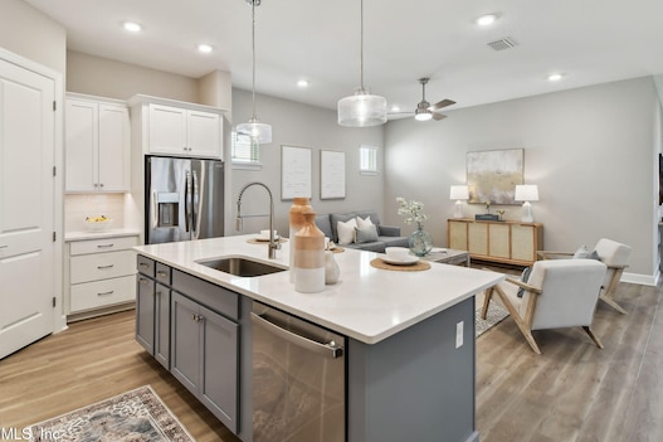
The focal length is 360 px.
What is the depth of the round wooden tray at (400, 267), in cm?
212.9
